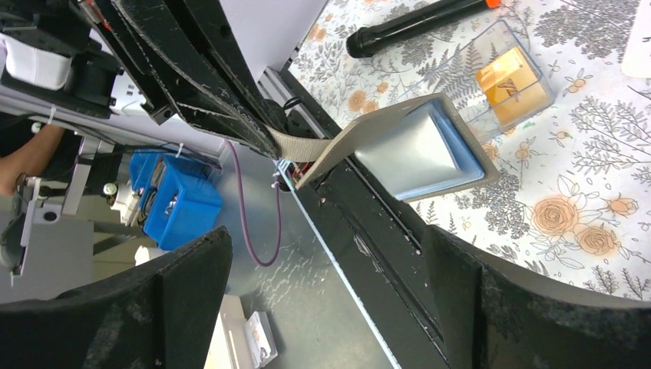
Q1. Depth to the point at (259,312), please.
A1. 65.7 cm.

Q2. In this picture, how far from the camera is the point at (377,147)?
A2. 24.5 cm.

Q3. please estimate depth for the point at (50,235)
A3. 233.2 cm.

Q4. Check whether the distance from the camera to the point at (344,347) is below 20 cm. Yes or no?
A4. No.

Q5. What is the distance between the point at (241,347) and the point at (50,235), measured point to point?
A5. 249.1 cm.

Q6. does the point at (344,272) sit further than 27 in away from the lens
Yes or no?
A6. No.

